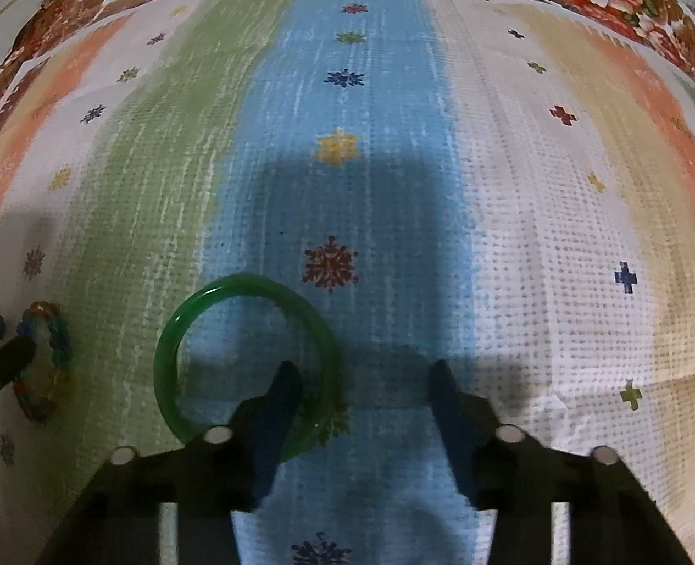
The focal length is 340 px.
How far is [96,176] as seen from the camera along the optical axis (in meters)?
0.161

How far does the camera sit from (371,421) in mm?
113

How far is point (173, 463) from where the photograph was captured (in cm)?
6.8

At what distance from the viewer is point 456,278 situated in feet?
0.429

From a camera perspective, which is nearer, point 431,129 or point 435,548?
point 435,548

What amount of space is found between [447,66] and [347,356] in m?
0.193

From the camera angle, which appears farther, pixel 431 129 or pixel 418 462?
pixel 431 129

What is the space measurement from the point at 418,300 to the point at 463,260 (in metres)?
0.026

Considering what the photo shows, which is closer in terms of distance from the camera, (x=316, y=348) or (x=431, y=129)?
(x=316, y=348)

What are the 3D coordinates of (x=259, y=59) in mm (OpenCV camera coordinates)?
(-63, -155, 191)

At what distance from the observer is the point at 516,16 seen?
0.233 m

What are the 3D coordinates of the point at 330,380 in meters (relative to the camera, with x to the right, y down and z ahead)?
(-0.006, 0.034, 0.116)

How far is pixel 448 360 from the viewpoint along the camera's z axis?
0.120 meters

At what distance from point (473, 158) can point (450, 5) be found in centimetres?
22.0

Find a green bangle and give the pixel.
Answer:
(245, 368)

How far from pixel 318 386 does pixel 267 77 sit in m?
0.184

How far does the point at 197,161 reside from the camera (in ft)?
0.523

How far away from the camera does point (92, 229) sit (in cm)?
14.8
